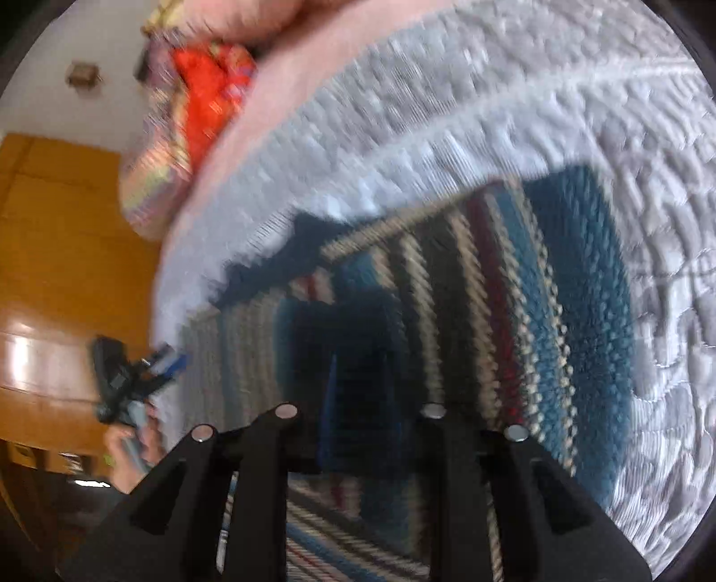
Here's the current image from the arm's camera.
How much larger is the depth of the navy sleeve cuff located at (354, 340) than that of the sweater located at (515, 314) in cm?

It's 5.4 cm deeper.

distance camera the quilt located at (537, 112)
(in cm)

Roughly 10.6 cm from the viewpoint.

the spot at (494, 277) further than 4 cm from cam
(yes/no)

yes

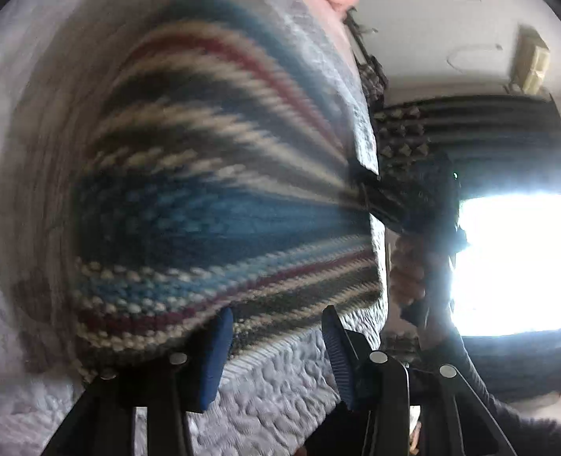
How much larger is the depth of the spot at (434, 138) than that of the white quilted bed located at (269, 415) in cm?

It's 178.2 cm deeper.

distance camera the spot at (483, 284)
(in cm)

Roughly 175.0 cm from the viewpoint.

the spot at (398, 130) further than 100 cm from cam
(yes/no)

yes

